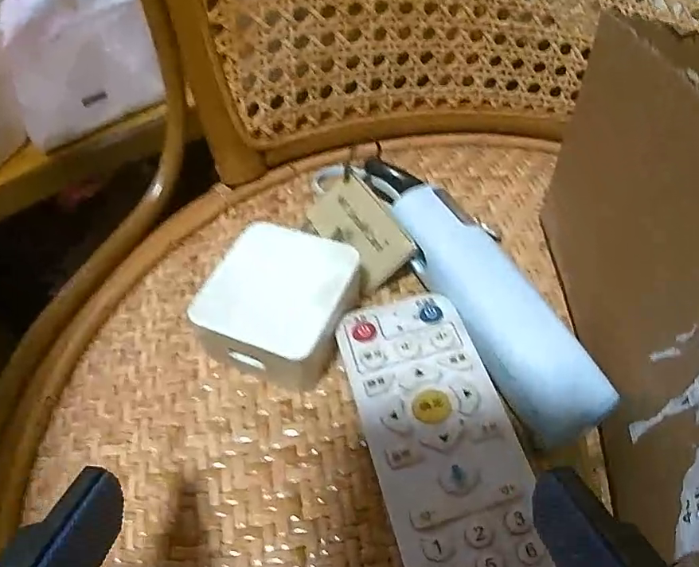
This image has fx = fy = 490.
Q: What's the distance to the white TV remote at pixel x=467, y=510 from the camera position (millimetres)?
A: 118 mm
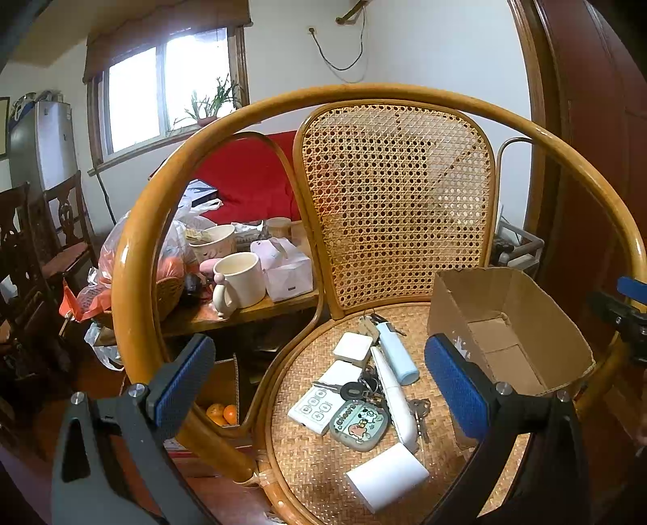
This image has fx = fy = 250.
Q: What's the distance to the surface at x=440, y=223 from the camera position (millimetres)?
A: 409 mm
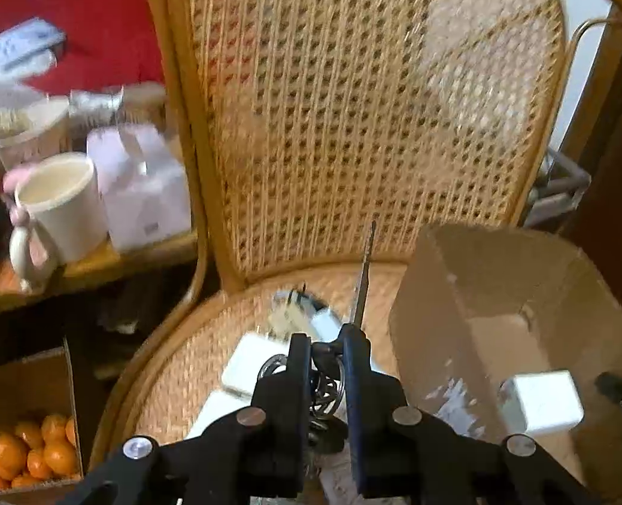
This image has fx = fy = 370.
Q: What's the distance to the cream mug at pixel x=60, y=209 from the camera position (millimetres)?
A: 299 mm
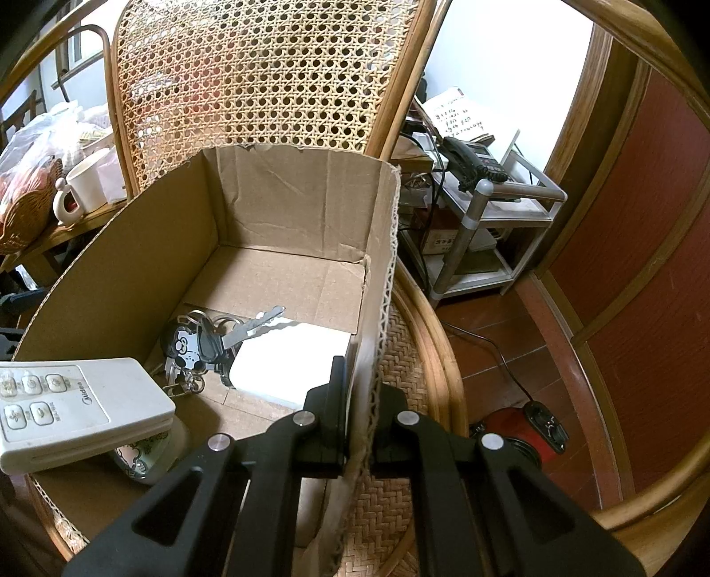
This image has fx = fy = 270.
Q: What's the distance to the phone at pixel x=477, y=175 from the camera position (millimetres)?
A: 472 mm
